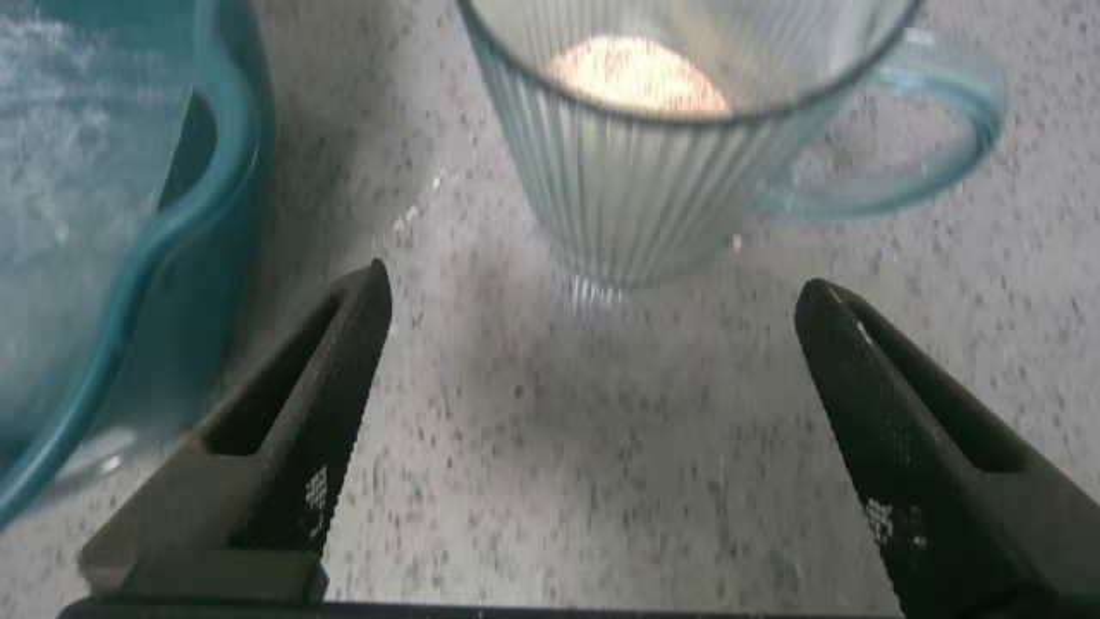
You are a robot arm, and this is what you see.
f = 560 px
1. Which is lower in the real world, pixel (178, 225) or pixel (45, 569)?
pixel (45, 569)
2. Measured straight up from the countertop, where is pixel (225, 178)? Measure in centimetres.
8.2
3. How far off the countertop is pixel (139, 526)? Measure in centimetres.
11.8
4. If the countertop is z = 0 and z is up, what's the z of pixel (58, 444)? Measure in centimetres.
8.2
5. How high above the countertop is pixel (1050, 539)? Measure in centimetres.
11.2
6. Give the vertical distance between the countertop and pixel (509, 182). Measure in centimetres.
0.0
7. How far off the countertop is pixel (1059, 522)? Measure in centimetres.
11.0
